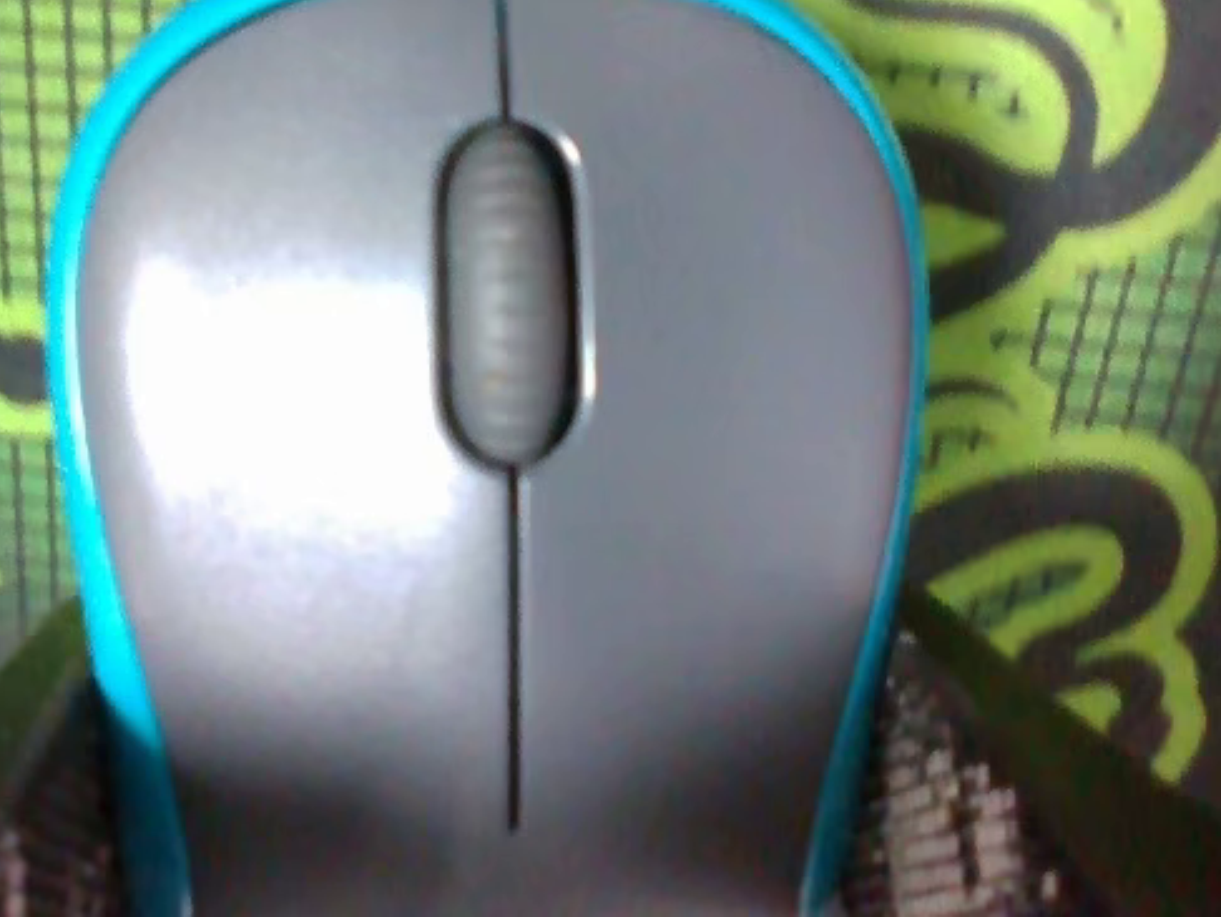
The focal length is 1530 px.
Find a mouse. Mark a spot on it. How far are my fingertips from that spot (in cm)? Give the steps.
Where the fingertips would meet: at (463, 696), depth ≈ 12.0 cm
Mouse: at (491, 300), depth ≈ 9.4 cm
Ahead = object depth - fingertip depth = 9.4 - 12.0 = -2.6 cm
Right of the fingertips ≈ 0.1 cm
Down from the fingertips ≈ -3.1 cm
Distance = √(ahead² + right² + down²) = √((-2.6)² + 0.1² + (-3.1)²) = 4.0 cm
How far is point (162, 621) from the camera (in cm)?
9.7
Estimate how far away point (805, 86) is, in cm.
9.7
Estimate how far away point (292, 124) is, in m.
0.094
